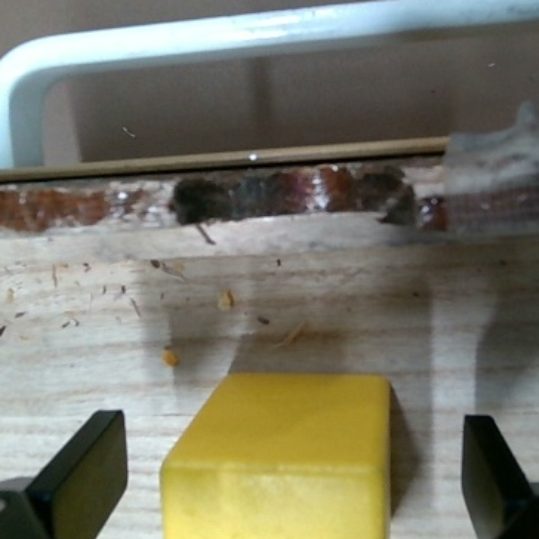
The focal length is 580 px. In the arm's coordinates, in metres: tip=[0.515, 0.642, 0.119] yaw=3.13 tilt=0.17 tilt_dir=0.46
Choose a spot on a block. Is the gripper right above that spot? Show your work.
Block: pixel (282, 461)
Going straight down, the gripper lands at: (300, 428)
Error right in the picture ≈ 0.004 m
Error up in the picture ≈ 0.015 m (measured parallel to the ground, though from here the point appears below the landing spot)
Picture right, in the arm's axes = (cos(yaw), sin(yaw)) = (cos(3.13), sin(3.13)) = (-1.000, 0.012)
Picture up, in the arm's axes = (-sin(yaw), cos(yaw)) = (-0.012, -1.000)
Move = error right · picture right + error up · picture up = 0.004 · (-1.000, 0.012) + 0.015 · (-0.012, -1.000) = (-0.004, -0.015) m
Target = tip + move = (0.515, 0.642) + (-0.004, -0.015) = (0.511, 0.627) m
Distance to move = √((-0.004)² + (-0.015)²) = 0.016 m
Lined up (within 0.02 m)? 0.016 < 0.02, so yes
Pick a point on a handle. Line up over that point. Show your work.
Handle: pixel (335, 17)
Going straight down, the gripper lands at: (300, 428)
Error right in the picture ≈ 0.014 m
Error up in the picture ≈ 0.110 m
Picture right, in the arm's axes = (cos(yaw), sin(yaw)) = (cos(3.13), sin(3.13)) = (-1.000, 0.012)
Picture up, in the arm's axes = (-sin(yaw), cos(yaw)) = (-0.012, -1.000)
Move = error right · picture right + error up · picture up = 0.014 · (-1.000, 0.012) + 0.110 · (-0.012, -1.000) = (-0.015, -0.110) m
Target = tip + move = (0.515, 0.642) + (-0.015, -0.110) = (0.500, 0.532) m
Distance to move = √((-0.015)² + (-0.110)²) = 0.111 m
Already lined up (within 0.02 m)? 0.111 ≥ 0.02, so no
